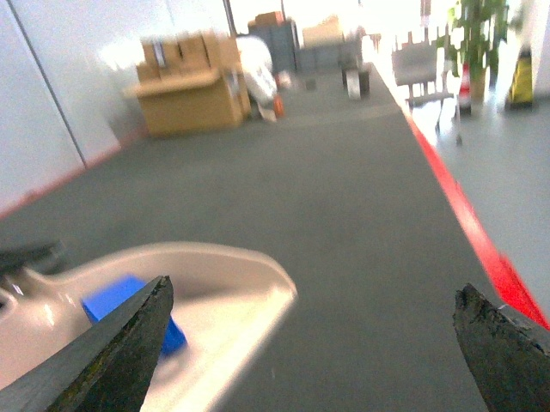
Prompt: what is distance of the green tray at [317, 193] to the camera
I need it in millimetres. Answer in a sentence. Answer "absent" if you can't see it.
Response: absent

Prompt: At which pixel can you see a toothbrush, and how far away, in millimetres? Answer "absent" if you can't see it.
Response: absent

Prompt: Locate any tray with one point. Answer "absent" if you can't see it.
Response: [214, 266]

